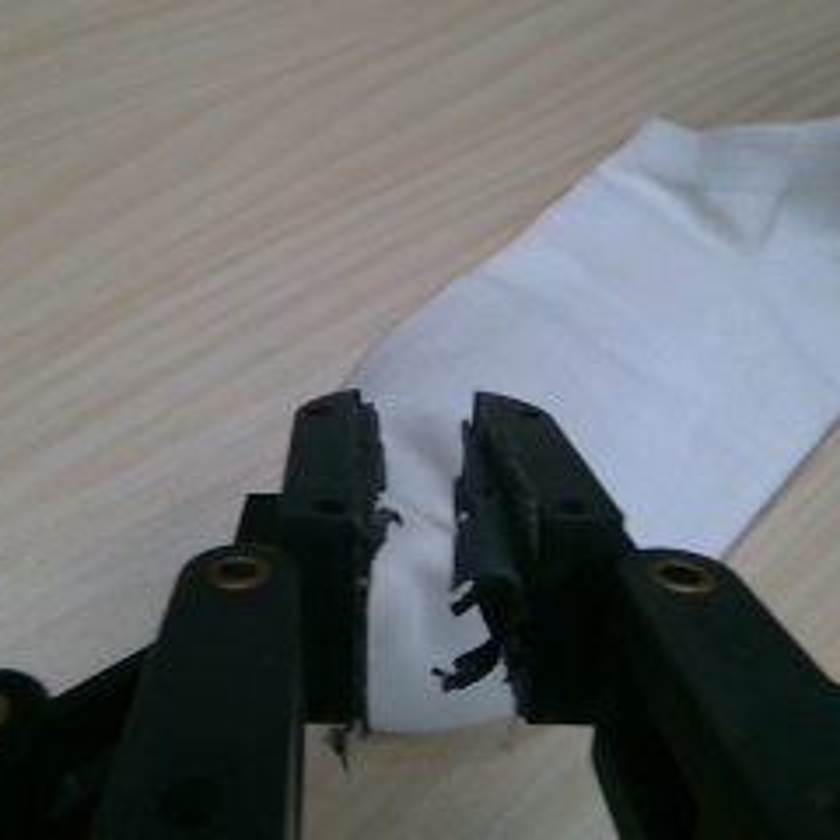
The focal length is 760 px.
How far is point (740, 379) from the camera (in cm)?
17.2
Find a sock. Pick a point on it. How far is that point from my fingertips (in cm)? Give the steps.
Where the fingertips would meet: at (421, 433), depth ≈ 11.2 cm
Sock: at (705, 306), depth ≈ 18.3 cm
Ahead = object depth − fingertip depth = 18.3 − 11.2 = 7.1 cm
Right of the fingertips ≈ 7.5 cm
Down from the fingertips ≈ -3.0 cm
Distance = √(ahead² + right² + down²) = √(7.1² + 7.5² + (-3.0)²) = 10.8 cm
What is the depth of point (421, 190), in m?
0.193
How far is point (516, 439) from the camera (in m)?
0.095
